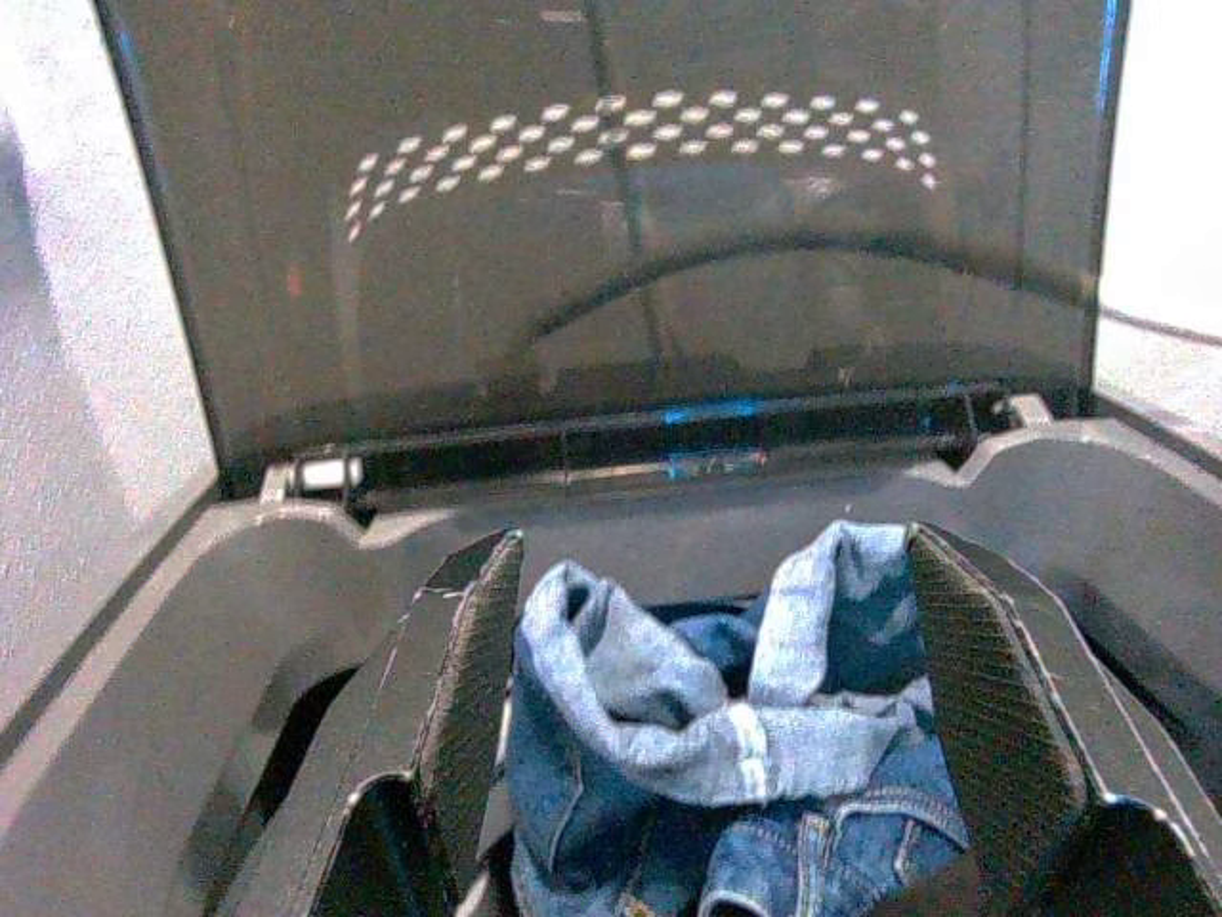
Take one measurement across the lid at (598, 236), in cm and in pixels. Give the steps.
True span ≈ 42.8 cm
Endpoints: (167, 236), (1098, 236)
Apparent span = 1098 − 167 = 931 px
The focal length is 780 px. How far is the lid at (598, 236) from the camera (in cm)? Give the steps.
Distance = focal length × true span / apparent span = 780 × 42.8 / 931 = 35.9 cm
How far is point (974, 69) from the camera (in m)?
0.342
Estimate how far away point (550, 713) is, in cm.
35.1
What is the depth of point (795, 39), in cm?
33.4
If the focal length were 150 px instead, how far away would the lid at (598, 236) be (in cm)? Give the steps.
Distance = focal length × true span / apparent span = 150 × 42.8 / 931 = 6.9 cm
